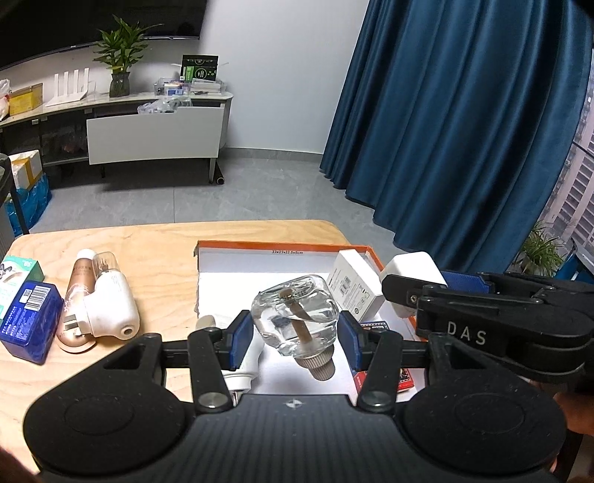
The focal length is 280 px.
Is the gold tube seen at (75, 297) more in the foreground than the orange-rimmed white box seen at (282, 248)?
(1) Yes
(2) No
1

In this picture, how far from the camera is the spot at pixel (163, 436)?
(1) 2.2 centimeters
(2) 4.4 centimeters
2

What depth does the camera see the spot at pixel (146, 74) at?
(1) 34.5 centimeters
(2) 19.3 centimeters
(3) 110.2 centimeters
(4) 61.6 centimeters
3

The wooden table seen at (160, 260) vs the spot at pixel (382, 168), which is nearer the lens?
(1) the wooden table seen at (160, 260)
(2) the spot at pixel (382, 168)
1

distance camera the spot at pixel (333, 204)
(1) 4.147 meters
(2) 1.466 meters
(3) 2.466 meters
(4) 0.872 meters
2

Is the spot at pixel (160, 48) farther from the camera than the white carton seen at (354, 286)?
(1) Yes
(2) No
1

